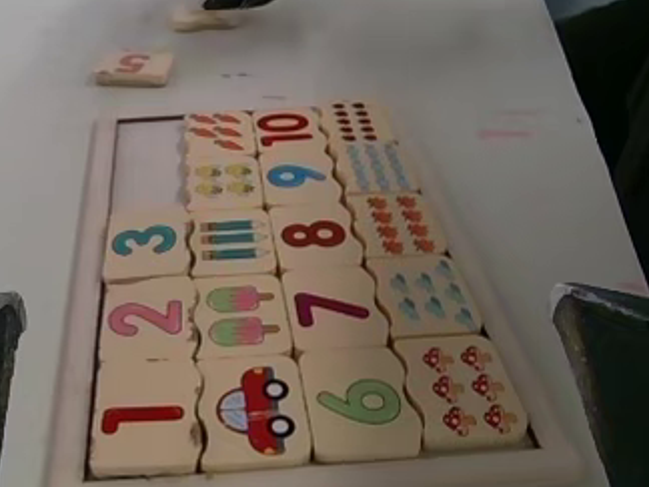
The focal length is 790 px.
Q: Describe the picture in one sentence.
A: A nearly complete number puzzle with matching picture tiles sits in a tray on a white table, with a number 5 tile and another piece lying outside it.
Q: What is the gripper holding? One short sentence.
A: The gripper isn't holding anything.
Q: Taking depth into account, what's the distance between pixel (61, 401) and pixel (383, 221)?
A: 125 mm
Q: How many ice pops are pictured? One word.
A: Two
